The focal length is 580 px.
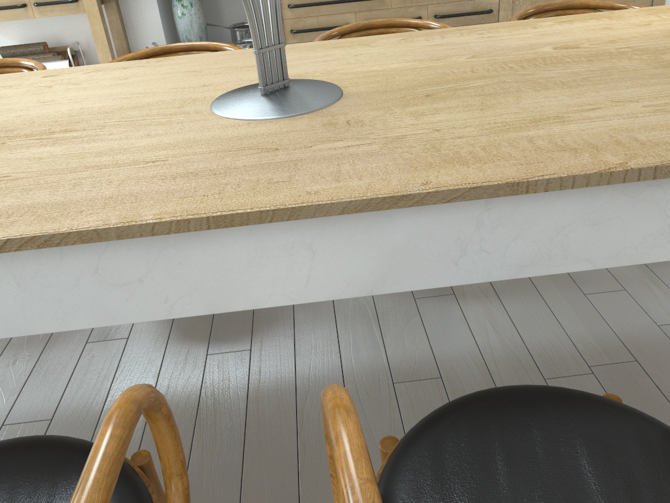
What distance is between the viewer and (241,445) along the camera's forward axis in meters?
1.42

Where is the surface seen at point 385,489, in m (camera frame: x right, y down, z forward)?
(0.06, 0.32, 0.73)

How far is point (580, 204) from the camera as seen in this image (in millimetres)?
824

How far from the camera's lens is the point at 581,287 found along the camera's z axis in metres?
1.85

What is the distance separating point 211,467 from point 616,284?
1.34 m

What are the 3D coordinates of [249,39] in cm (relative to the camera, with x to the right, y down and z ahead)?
(-63, -143, 427)

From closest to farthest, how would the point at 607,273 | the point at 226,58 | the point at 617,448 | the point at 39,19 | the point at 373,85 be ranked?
1. the point at 617,448
2. the point at 373,85
3. the point at 226,58
4. the point at 607,273
5. the point at 39,19

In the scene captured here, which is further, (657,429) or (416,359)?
(416,359)

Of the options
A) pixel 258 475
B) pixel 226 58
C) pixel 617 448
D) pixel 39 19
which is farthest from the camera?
pixel 39 19

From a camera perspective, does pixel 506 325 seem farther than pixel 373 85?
Yes

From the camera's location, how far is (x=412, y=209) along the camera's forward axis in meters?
0.81

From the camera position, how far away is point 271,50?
3.65ft

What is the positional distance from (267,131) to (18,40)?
410cm

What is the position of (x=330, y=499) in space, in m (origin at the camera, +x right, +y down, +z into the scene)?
(-0.01, 0.58, 1.27)

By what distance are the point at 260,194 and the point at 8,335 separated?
17.3 inches

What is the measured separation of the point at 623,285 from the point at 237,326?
1230 millimetres

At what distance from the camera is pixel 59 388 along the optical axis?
1.65 m

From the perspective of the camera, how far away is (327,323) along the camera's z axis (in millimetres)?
1805

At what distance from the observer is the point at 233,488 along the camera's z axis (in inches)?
51.6

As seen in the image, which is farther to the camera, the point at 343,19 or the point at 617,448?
the point at 343,19

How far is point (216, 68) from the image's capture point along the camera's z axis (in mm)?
1439

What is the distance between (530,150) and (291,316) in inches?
46.1

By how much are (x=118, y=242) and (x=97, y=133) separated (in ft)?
1.19
